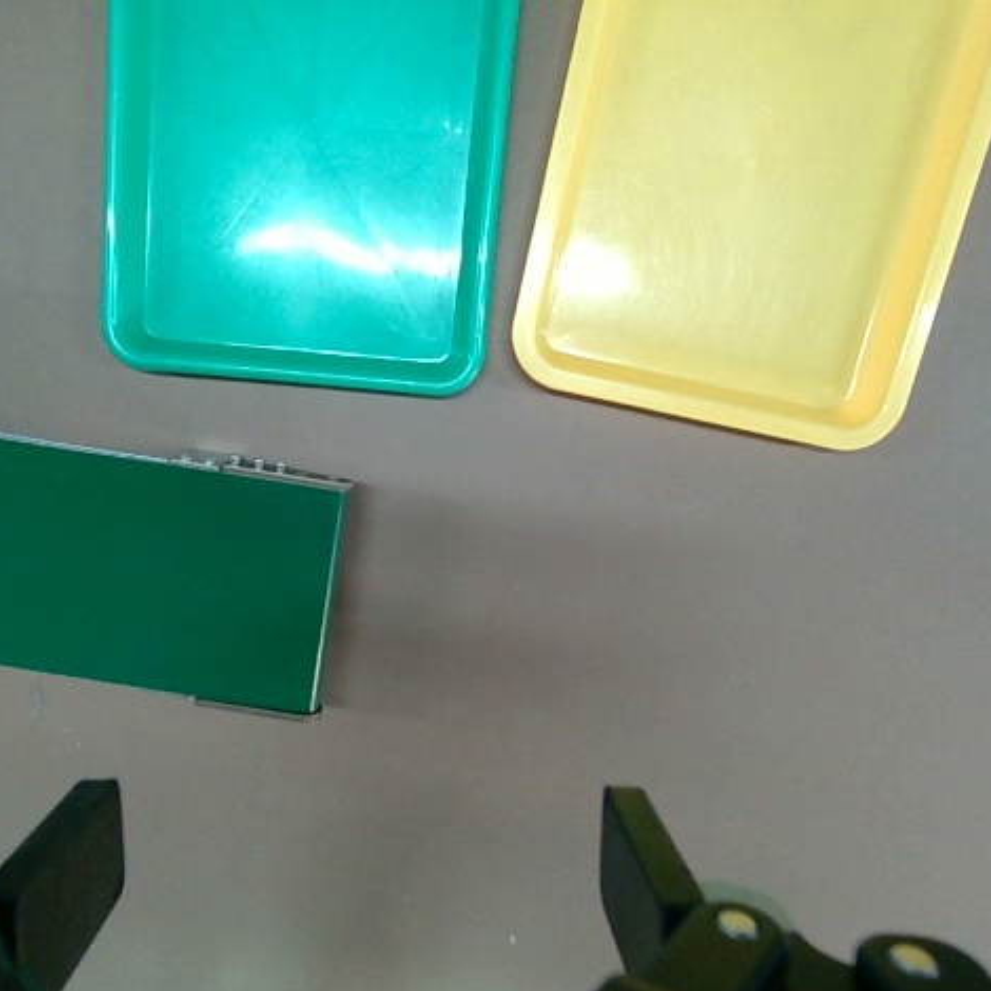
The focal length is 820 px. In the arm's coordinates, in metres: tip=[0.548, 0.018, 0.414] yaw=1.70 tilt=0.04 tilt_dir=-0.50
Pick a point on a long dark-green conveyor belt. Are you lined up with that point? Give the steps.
Long dark-green conveyor belt: pixel (41, 557)
Going straight down, the gripper lands at: (415, 506)
Offset right in the image ≈ -0.237 m
Offset up in the image ≈ -0.022 m
Image right, in the arm's axes = (cos(yaw), sin(yaw)) = (cos(1.70), sin(1.70)) = (-0.129, 0.992)
Image up, in the arm's axes = (-sin(yaw), cos(yaw)) = (-0.992, -0.129)
Move = offset right × image right + offset up × image up = -0.237 × (-0.129, 0.992) + (-0.022) × (-0.992, -0.129) = (0.052, -0.232) m
Target = tip + move = (0.548, 0.018) + (0.052, -0.232) = (0.600, -0.214) m
Distance to move = √(0.052² + (-0.232)²) = 0.238 m
Lined up (within 0.02 m)? 0.238 ≥ 0.02, so no
